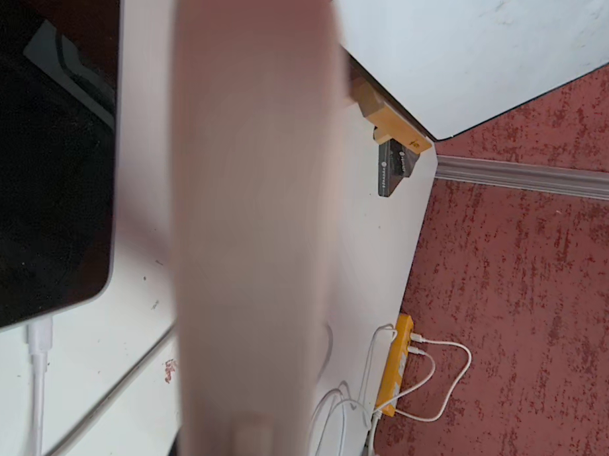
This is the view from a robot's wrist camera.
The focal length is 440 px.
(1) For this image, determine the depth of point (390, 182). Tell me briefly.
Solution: It's roughly 0.605 m from the lens.
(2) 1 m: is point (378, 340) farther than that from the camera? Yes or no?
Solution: no
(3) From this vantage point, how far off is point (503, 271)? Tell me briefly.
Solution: 0.875 m or so.
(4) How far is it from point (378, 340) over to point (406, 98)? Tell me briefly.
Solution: Best guess: 0.404 m.
